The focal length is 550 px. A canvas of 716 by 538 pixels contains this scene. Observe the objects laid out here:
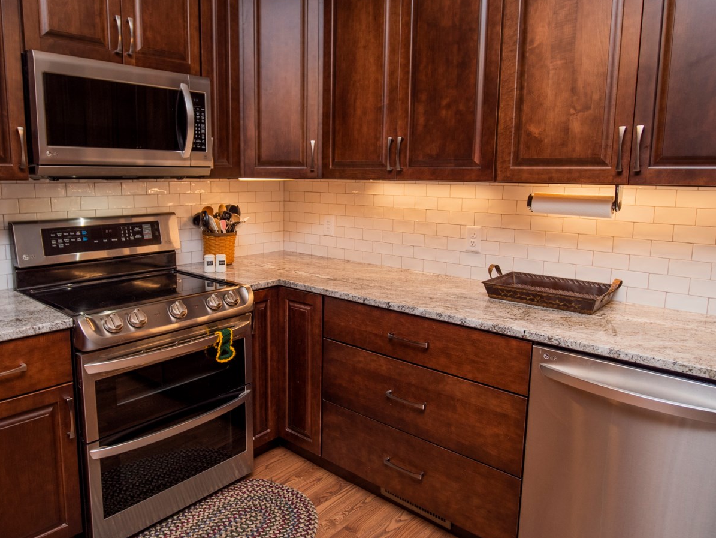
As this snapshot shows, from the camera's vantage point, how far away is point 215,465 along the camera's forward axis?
2.34 meters

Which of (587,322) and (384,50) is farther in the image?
(384,50)

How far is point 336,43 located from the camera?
2571 mm

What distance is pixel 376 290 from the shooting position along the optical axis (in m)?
2.37

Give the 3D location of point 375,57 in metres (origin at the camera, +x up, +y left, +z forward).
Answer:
(0.95, -0.07, 2.45)

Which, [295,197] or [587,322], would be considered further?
[295,197]

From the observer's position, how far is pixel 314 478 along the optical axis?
8.39 feet

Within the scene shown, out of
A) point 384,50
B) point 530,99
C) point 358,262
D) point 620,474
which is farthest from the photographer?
point 358,262

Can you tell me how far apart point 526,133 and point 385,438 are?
52.9 inches

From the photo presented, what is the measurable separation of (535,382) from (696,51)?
113 centimetres

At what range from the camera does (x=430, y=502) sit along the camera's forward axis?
2.21m

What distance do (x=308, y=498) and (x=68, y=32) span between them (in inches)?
83.9

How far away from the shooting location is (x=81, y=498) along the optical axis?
195 centimetres

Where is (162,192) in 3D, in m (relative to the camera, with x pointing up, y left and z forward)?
(0.39, 1.00, 2.71)

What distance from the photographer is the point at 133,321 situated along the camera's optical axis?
6.18ft

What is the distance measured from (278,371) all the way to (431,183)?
1175 millimetres

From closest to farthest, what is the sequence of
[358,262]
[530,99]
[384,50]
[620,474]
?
[620,474]
[530,99]
[384,50]
[358,262]

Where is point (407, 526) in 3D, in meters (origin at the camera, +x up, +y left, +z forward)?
(-1.06, -0.19, 2.27)

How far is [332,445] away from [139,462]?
2.86ft

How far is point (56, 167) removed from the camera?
1939mm

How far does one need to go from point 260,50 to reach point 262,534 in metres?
2.17

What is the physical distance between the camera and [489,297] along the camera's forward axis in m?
2.25

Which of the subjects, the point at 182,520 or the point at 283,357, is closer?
the point at 182,520
